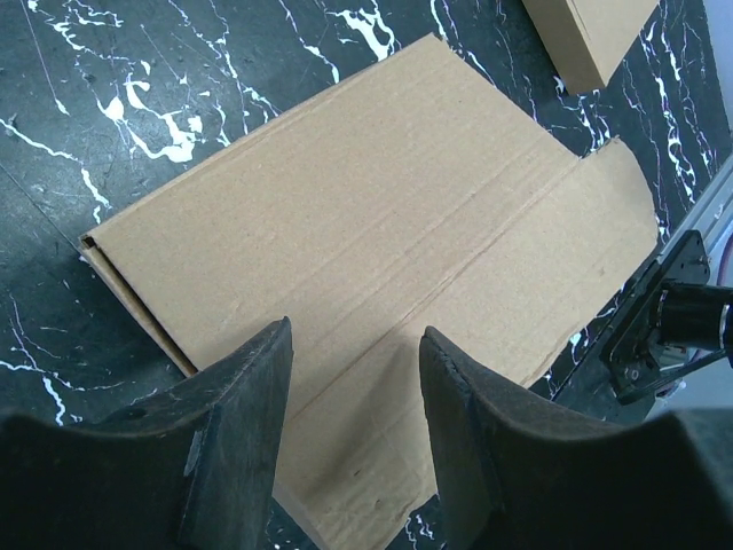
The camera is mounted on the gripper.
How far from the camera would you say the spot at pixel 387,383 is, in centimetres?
Around 15.2 centimetres.
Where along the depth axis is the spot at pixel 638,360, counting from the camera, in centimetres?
It's 43.1 centimetres away.
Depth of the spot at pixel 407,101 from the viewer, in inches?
I'd say 7.3 inches.
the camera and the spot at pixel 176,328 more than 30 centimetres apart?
no
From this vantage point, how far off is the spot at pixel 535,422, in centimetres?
I'd say 7.1 centimetres.
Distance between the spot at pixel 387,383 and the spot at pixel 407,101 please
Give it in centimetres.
About 11.4 centimetres.
